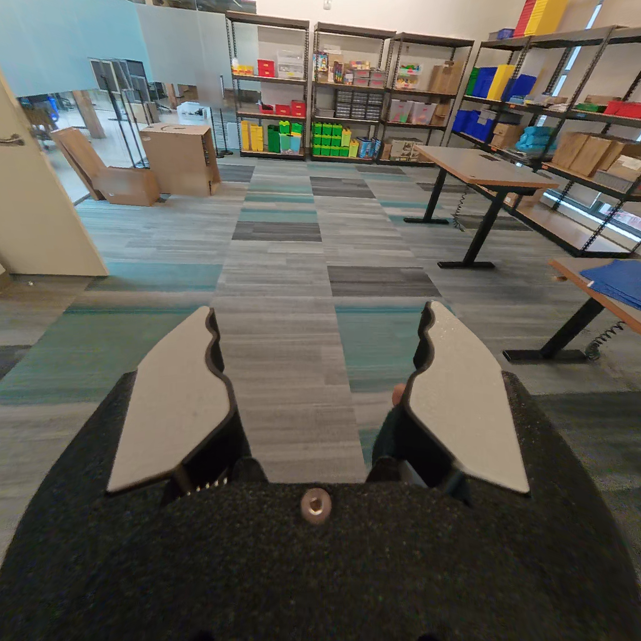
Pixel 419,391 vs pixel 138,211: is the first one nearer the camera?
yep
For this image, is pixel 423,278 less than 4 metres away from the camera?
yep
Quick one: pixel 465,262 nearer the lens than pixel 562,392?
nope
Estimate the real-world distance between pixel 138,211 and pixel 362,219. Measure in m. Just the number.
2.59
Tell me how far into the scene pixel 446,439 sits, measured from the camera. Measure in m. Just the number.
0.06
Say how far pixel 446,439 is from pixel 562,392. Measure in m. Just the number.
2.15
